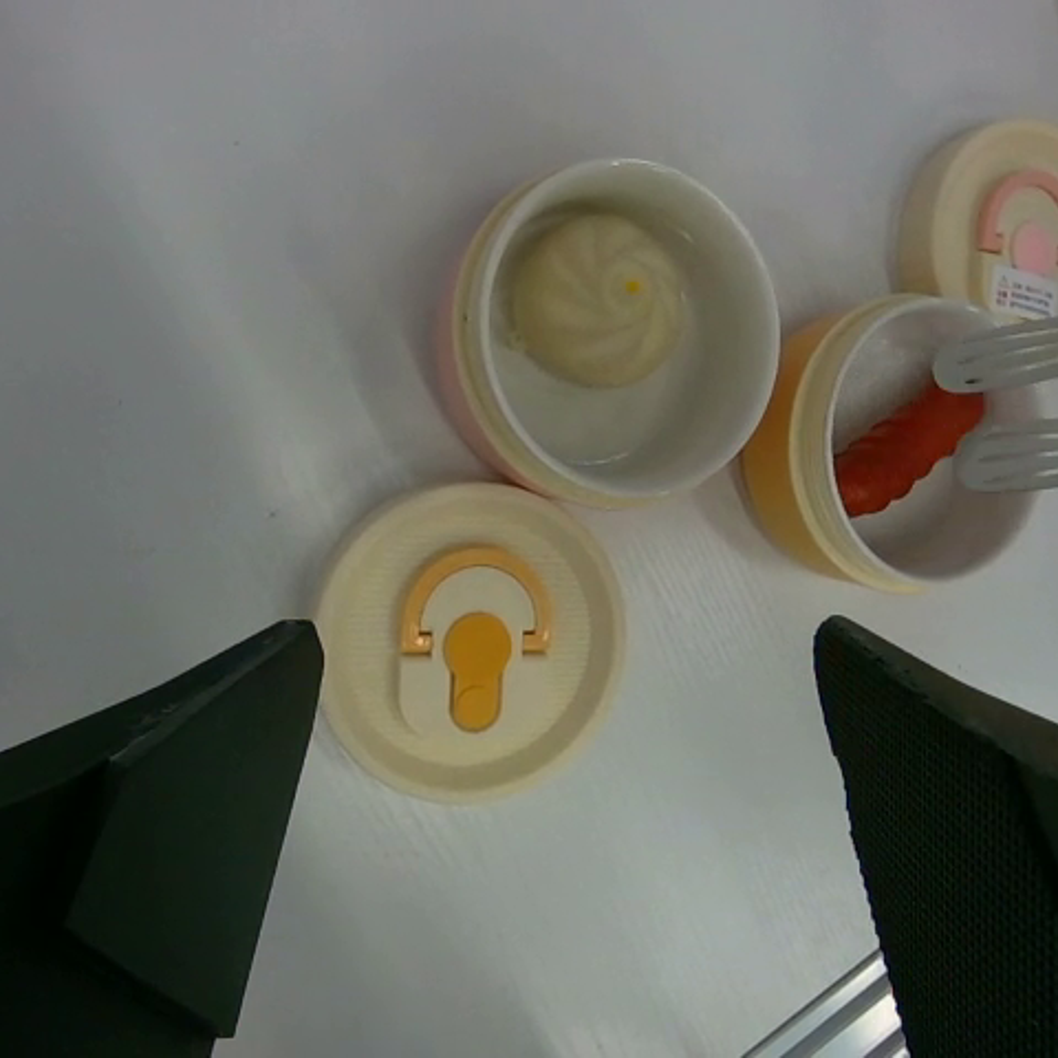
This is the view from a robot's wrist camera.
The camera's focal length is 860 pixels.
Using column numbers that increase to the right, is the column of the round cream lid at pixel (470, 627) the smaller number compared with the glossy red-orange sausage?
Answer: yes
To carry the glossy red-orange sausage over to the round cream lid, should the arm head toward the right side of the frame?
Answer: no
Which of the smooth pale beige bun or the glossy red-orange sausage has the larger y coordinate if y increases upward in the image?
Answer: the smooth pale beige bun
